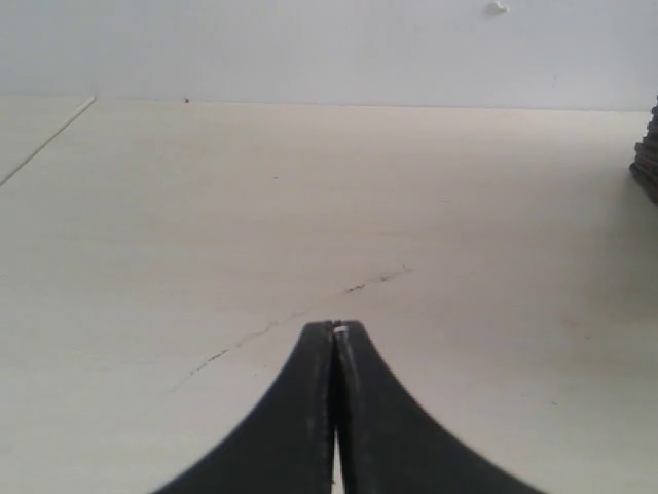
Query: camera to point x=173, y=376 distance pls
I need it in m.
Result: approx. 0.318m
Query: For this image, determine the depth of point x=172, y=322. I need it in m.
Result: approx. 0.354m
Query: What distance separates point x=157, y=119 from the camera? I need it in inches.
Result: approx. 24.6in
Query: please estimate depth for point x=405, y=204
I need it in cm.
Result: approx. 47.3cm
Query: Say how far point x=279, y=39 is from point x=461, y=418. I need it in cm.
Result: approx. 49.3cm
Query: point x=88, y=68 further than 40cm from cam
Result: yes
